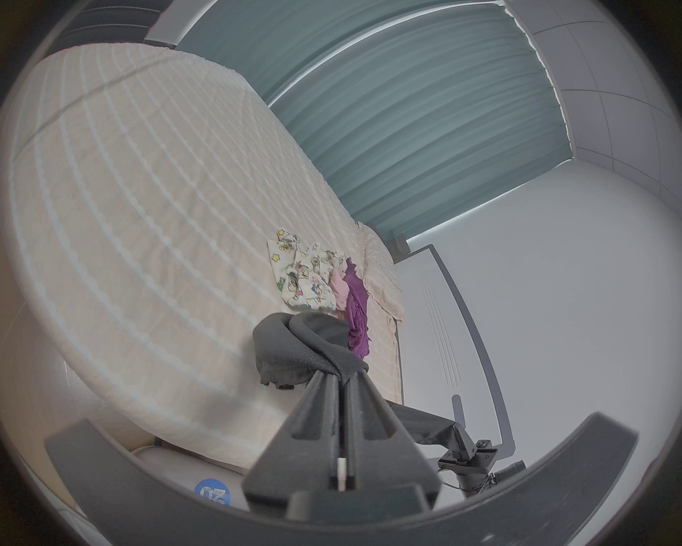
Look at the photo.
Find the real distance, not the image one, between the spot at pixel (334, 189) and the spot at pixel (243, 304). A rough figure will do. Answer: Close to 151 cm.
Between the spot at pixel (245, 375) and the spot at pixel (226, 265), how far is it? A rough figure will do. Answer: It comes to 23 cm.
Work out how far the spot at pixel (239, 293) is from the camera's viewpoint. A rough figure will do. Answer: 37 cm, roughly.
